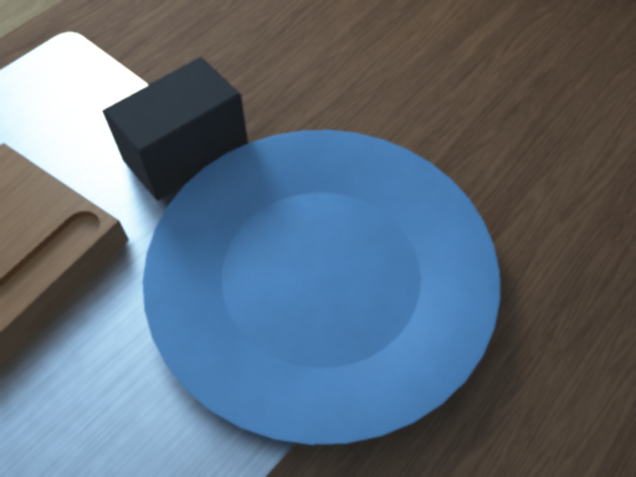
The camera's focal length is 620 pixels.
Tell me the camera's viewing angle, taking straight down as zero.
32°

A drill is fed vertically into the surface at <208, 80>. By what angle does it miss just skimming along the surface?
90°

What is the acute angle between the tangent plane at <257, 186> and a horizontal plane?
16°

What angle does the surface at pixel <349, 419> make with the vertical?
76°

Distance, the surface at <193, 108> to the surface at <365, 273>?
18 cm

